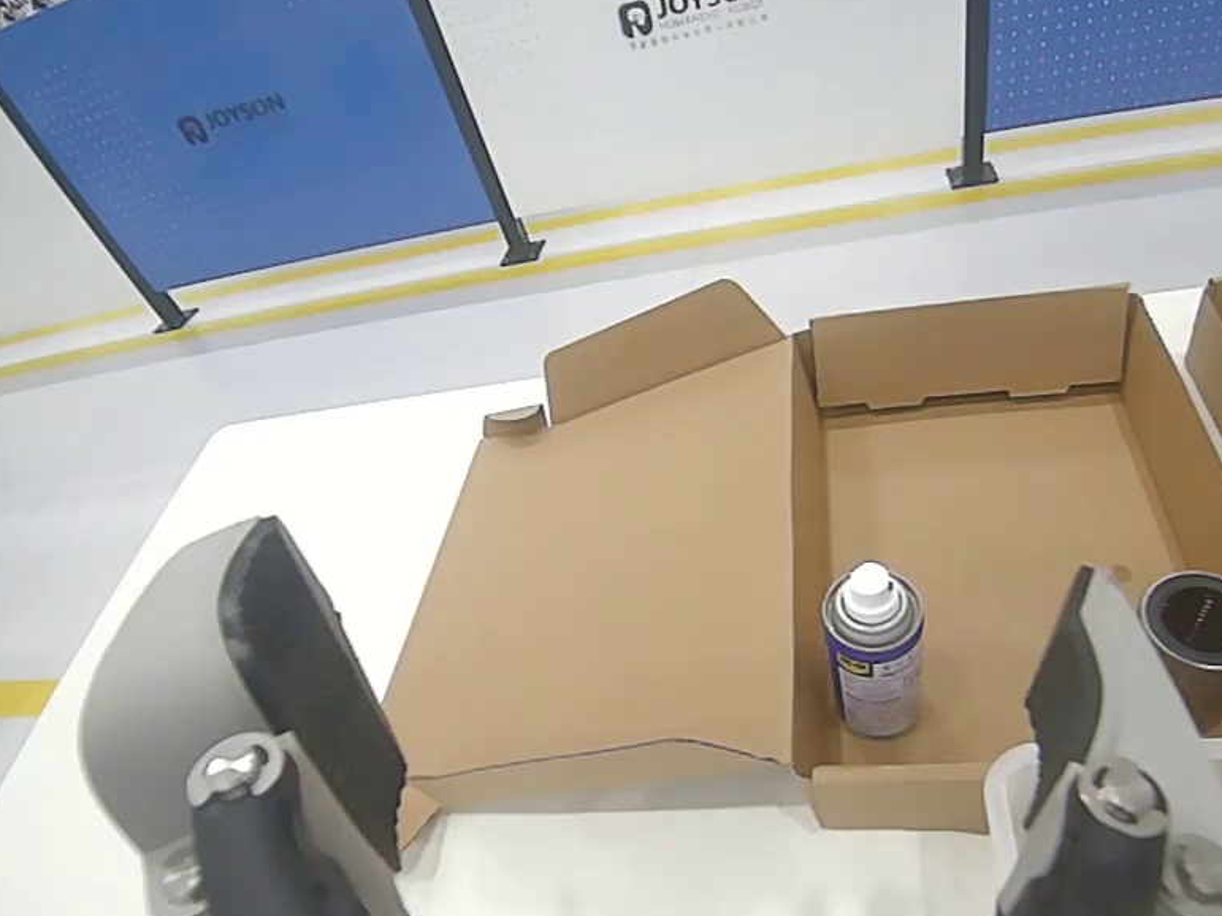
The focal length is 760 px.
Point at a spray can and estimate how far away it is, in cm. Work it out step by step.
Location: (872, 615)
Edge pixels: (828, 649), (920, 649)
Span in the image = 920 − 828 = 92 px
True span ≈ 3.9 cm
Depth = focal length × true span ÷ span in the image = 760 × 3.9 ÷ 92 = 32.2 cm
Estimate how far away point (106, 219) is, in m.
2.601
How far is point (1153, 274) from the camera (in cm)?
177.3
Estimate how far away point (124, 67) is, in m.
2.203
